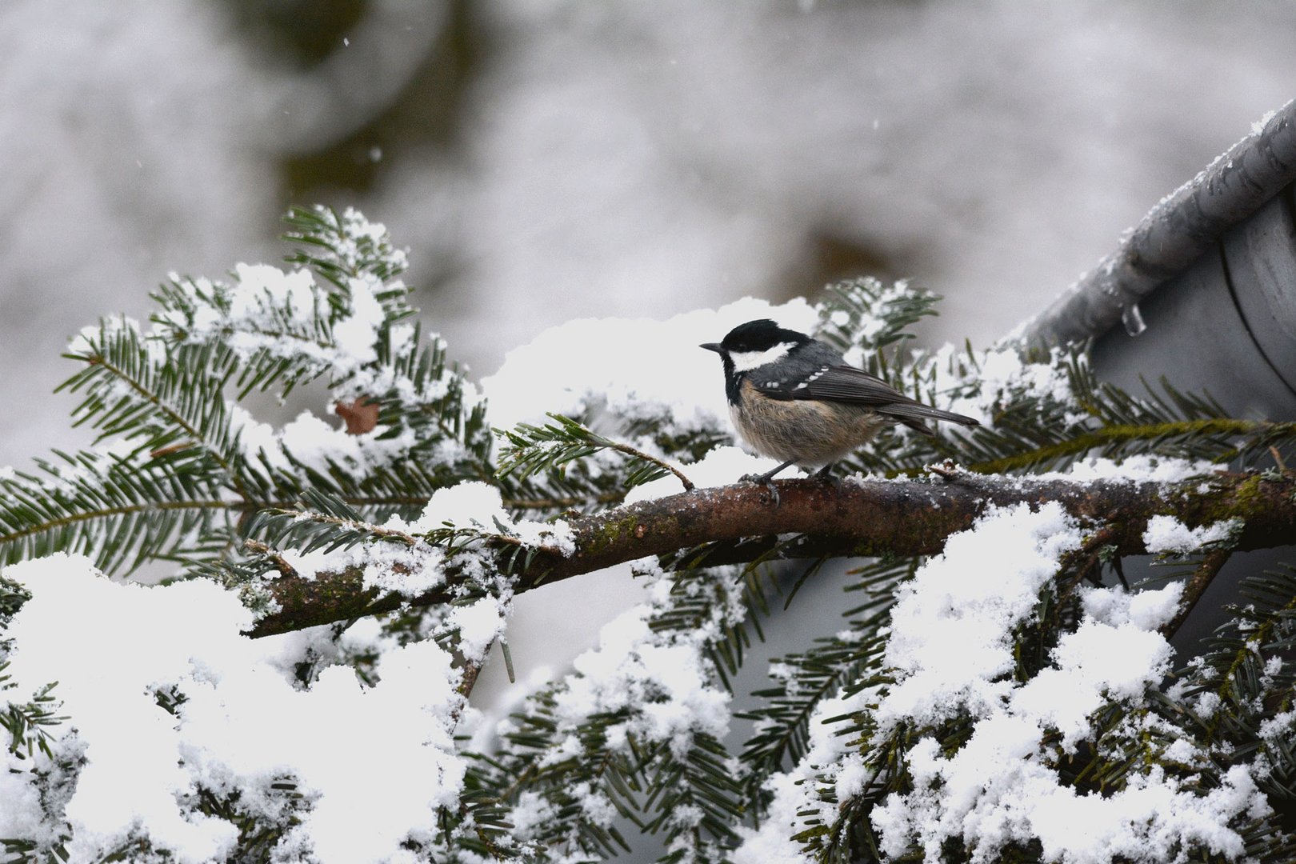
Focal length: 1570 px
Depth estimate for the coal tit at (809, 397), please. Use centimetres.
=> ~59.3 centimetres.
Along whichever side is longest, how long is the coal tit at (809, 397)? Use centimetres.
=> ~10.6 centimetres.
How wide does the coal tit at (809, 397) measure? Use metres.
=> ~0.056 metres.
